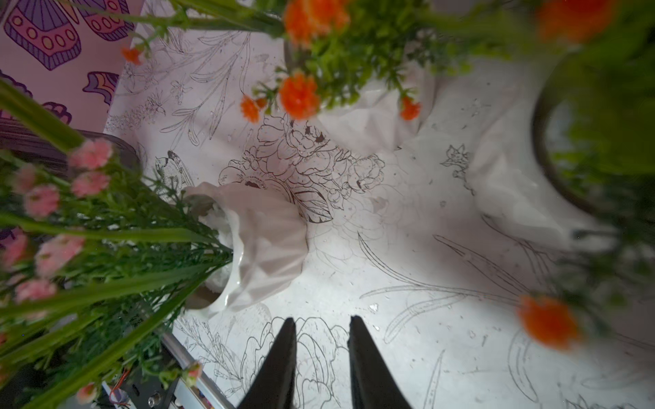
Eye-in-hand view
**Question:** Give the depth of pixel 263,325 relative to the camera. Give it in centimeters. No need to be exact.
**Answer:** ~22 cm

**Question:** What is the Euclidean distance between pixel 276,176 and pixel 175,99? Give it in centimeters. No need to be exact.
**Answer:** ~20 cm

**Question:** Please report the distance between the lens and pixel 430,260. Give it in centimeters. No need to be exact.
**Answer:** ~17 cm

**Question:** camera to pixel 175,99 distance pls
Give it in centimeters. No need to be exact.
**Answer:** ~31 cm

**Question:** Tell me the distance from the viewpoint to pixel 178,246. Give it in centimeters. No need to be exact.
**Answer:** ~12 cm

**Question:** Is it pixel 430,283 or pixel 276,176 that's closer to the camera?
**Answer:** Pixel 430,283

